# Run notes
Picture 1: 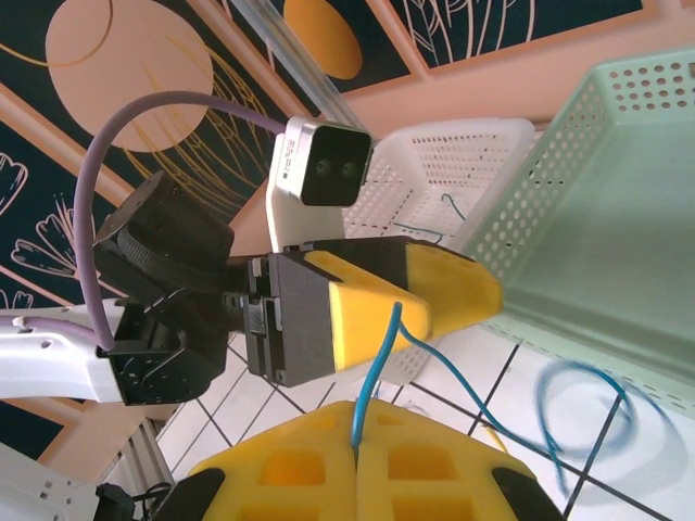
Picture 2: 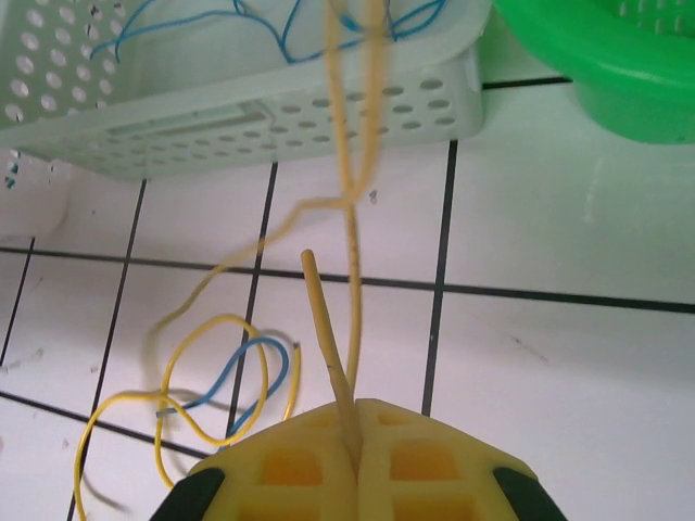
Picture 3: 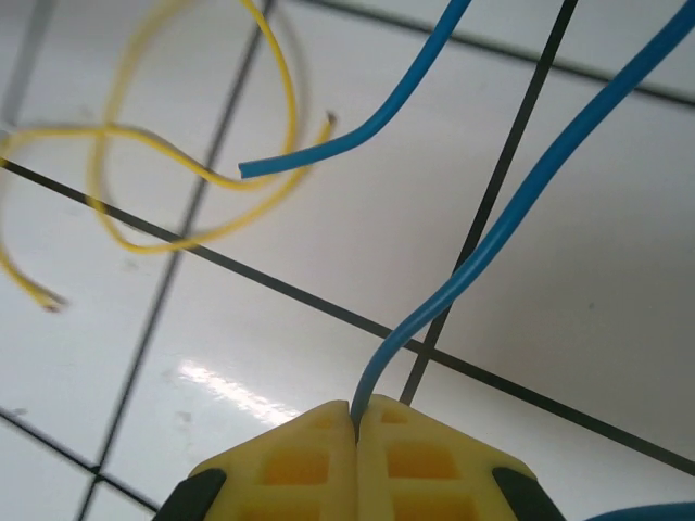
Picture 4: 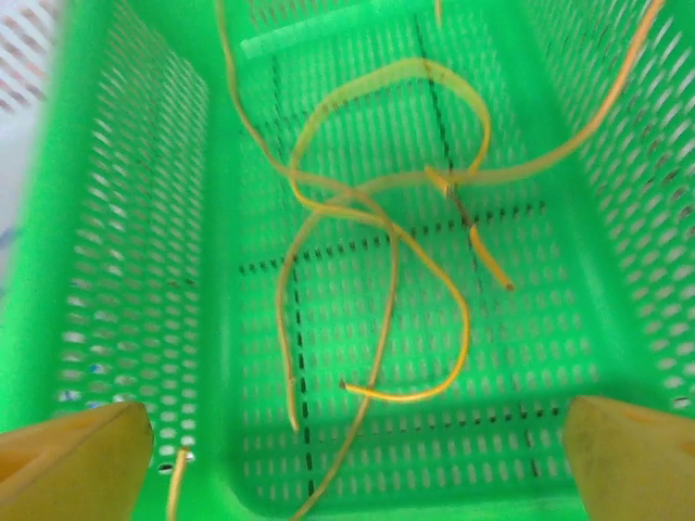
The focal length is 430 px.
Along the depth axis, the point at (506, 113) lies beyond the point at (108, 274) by 6 centimetres.
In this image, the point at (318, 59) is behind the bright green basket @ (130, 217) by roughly 9 centimetres.
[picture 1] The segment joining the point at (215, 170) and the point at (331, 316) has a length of 72 centimetres.
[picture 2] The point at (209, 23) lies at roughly 29 centimetres from the camera.
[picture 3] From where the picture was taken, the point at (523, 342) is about 14 centimetres away.
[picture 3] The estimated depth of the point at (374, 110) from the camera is 15 centimetres.
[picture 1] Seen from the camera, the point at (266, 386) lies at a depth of 64 centimetres.
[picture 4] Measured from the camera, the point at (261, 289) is 24 centimetres away.
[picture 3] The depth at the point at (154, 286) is 17 centimetres.
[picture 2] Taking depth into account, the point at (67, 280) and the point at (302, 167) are 19 centimetres apart.
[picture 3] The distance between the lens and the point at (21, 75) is 18 centimetres.
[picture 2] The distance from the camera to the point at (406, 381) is 19 centimetres.
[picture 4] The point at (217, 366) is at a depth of 23 centimetres.
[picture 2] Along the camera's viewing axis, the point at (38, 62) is 24 centimetres out.
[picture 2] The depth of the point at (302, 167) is 24 centimetres.
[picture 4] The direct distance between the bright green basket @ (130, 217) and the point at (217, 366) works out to 9 centimetres.
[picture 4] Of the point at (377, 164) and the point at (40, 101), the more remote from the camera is the point at (40, 101).
